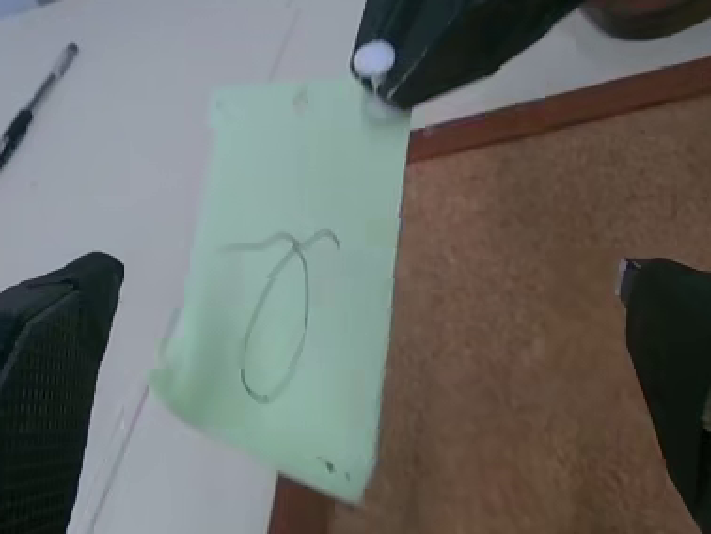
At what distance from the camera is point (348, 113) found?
0.131 meters

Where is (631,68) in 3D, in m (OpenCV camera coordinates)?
(0.109, -0.079, 0.296)

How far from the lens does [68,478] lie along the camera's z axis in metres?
0.082

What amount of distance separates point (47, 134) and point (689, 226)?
41.0cm

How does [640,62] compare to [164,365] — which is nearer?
[164,365]

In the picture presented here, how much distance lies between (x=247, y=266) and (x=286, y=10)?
13.81 inches

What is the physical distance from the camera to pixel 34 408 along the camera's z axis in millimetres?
73

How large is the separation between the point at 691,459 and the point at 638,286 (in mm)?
23

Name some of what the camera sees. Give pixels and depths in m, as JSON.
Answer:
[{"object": "green note", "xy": [290, 284], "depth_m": 0.137}]

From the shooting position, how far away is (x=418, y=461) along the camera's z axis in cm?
21.2

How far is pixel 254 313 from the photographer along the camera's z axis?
140 millimetres

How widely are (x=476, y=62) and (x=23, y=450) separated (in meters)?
0.086

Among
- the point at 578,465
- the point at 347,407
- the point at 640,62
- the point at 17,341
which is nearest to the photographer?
the point at 17,341

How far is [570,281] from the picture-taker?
0.230m

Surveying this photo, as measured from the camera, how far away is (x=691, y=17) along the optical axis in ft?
0.973

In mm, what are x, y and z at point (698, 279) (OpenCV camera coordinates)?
(40, 1, 89)

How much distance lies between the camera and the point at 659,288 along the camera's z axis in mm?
93

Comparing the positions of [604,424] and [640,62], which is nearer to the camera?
[604,424]
